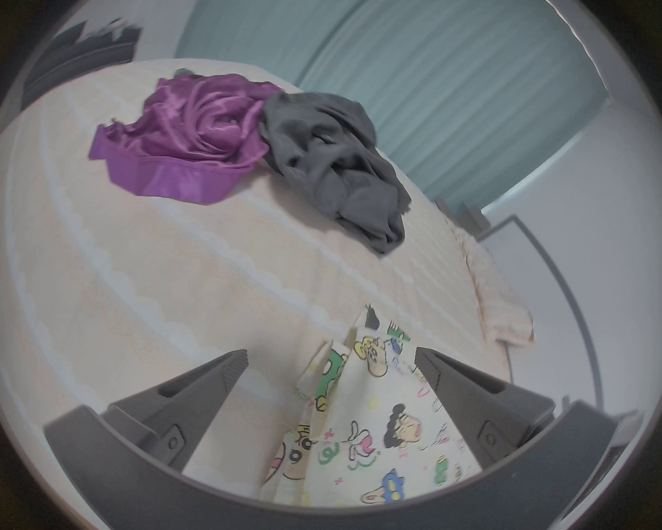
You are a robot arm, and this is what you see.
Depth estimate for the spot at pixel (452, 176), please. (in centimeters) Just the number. 116.6
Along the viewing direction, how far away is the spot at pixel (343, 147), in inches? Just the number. 7.7
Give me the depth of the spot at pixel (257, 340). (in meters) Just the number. 0.124
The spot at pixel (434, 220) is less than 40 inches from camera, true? yes
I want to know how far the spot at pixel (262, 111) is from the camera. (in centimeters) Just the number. 17.3
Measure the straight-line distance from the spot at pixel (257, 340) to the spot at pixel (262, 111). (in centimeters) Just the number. 25.9
